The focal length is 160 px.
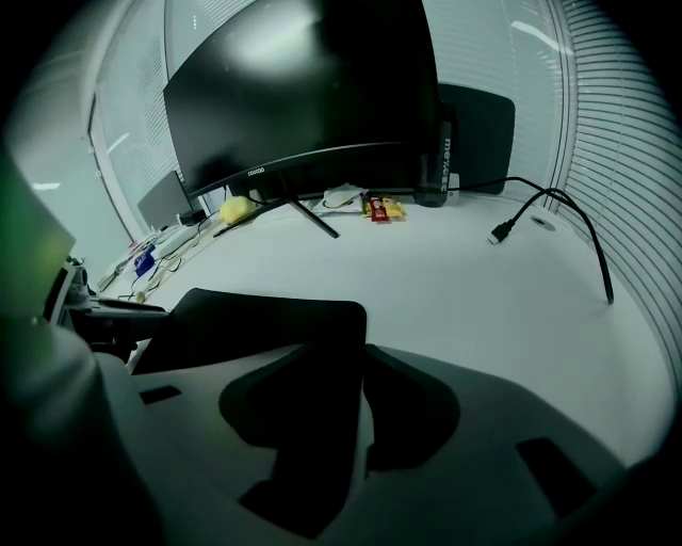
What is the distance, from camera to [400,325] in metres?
0.127

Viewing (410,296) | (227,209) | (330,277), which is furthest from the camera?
(227,209)

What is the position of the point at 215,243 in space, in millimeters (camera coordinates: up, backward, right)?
(60, -302, -280)

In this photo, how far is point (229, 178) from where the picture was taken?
0.896 feet

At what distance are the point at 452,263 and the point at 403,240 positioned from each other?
0.236ft

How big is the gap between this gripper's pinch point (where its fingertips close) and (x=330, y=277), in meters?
0.086

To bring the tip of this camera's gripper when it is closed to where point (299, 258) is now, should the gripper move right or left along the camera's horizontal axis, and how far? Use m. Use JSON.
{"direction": "left", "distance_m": 0.050}

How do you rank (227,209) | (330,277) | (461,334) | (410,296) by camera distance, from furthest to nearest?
(227,209), (330,277), (410,296), (461,334)

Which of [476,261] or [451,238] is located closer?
[476,261]

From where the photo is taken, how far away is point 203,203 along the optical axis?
0.527 m

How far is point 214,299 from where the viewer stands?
164mm

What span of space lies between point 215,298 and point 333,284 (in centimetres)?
14.6

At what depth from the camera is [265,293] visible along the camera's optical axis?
174mm

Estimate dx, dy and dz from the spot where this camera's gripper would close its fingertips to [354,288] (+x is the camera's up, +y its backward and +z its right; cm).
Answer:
(3.5, -5.7, 2.0)

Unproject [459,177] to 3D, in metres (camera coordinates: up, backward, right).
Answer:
(0.213, -0.288, 0.270)

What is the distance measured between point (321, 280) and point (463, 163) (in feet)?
1.286

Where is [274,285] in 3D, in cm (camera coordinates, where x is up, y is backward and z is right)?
(-1.7, -18.3, -8.0)

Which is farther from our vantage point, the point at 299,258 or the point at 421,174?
the point at 421,174

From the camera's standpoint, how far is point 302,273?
0.191 m

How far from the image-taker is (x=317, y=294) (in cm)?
16.4

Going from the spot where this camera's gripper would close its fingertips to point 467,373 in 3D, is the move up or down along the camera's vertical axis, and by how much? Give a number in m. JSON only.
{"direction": "down", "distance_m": 0.028}

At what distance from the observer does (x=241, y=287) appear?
188 millimetres

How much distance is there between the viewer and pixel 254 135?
208 mm

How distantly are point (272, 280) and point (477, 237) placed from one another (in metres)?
0.299

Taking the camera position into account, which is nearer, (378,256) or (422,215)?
(378,256)

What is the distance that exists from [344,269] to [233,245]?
23.6cm

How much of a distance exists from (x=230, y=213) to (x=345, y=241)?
0.303 metres
